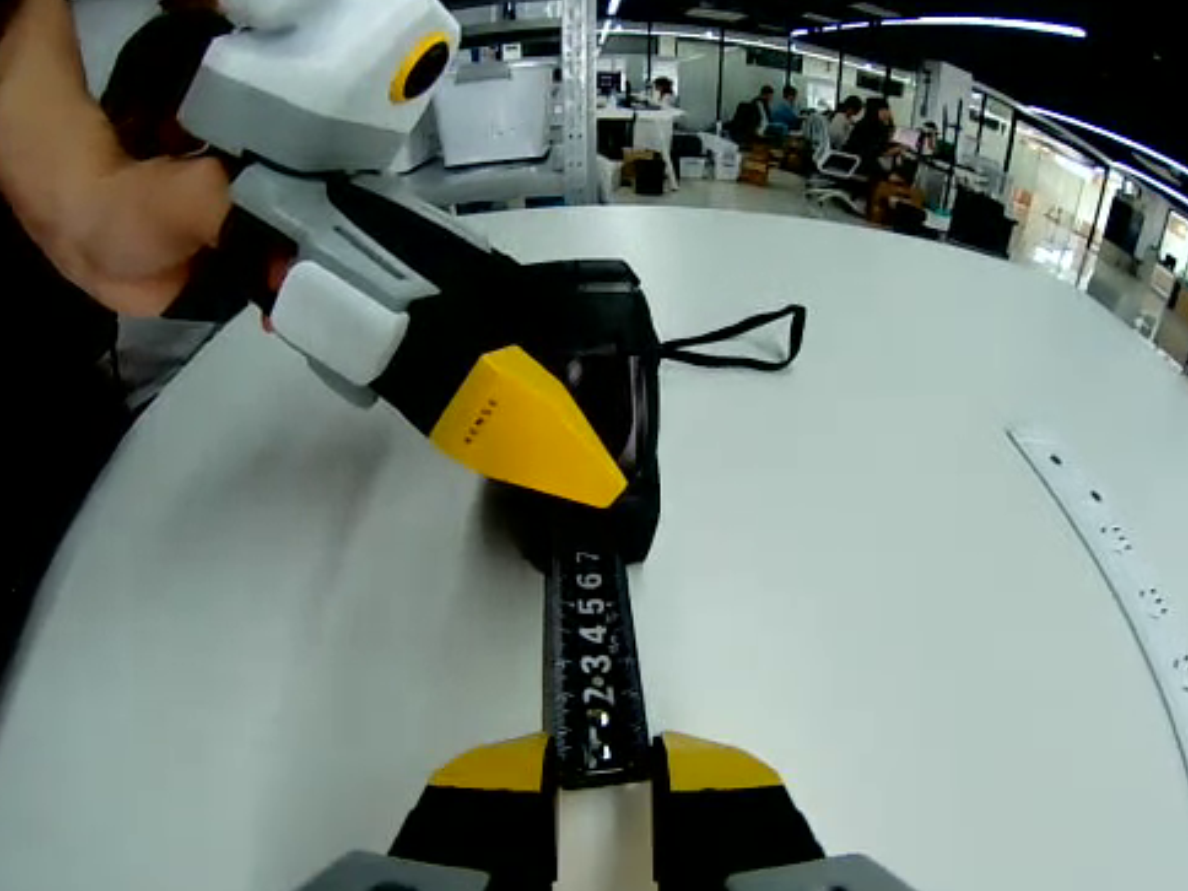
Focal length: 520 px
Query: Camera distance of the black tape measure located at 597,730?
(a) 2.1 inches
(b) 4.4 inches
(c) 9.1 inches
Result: b
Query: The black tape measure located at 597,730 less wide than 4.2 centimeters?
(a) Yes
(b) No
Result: a
